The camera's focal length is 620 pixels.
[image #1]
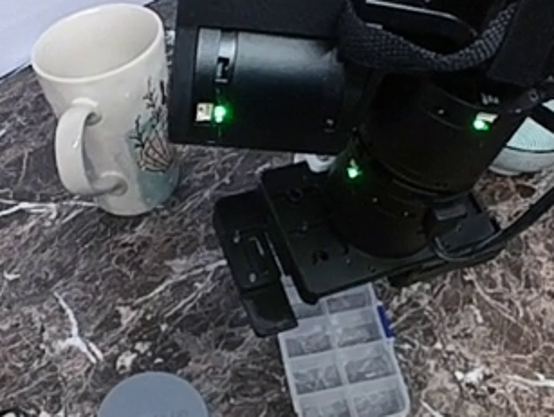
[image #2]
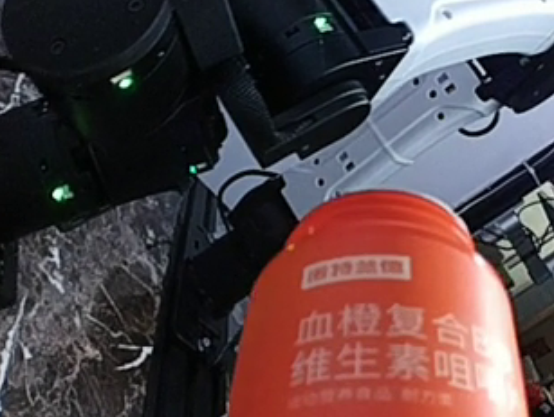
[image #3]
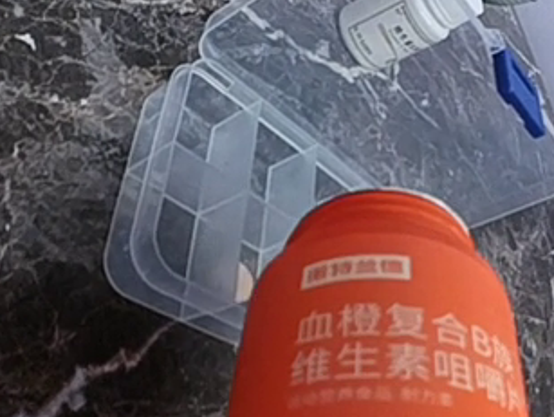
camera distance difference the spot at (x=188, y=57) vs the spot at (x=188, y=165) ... 2.6 cm
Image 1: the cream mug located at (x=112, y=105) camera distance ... 38.6 cm
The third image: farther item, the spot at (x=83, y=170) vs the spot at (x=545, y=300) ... the spot at (x=545, y=300)
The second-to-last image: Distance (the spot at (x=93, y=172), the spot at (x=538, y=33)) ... 28.5 cm
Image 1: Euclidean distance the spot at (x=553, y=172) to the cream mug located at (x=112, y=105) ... 35.2 cm
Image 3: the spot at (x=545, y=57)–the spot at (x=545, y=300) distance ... 40.9 cm
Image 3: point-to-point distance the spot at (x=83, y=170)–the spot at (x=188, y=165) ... 2.9 cm
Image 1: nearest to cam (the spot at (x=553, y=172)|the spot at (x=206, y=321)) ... the spot at (x=206, y=321)
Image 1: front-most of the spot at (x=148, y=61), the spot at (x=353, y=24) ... the spot at (x=353, y=24)
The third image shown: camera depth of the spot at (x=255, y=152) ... 18.7 cm
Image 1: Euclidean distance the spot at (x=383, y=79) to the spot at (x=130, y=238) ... 30.1 cm
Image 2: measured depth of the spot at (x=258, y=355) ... 9.6 cm
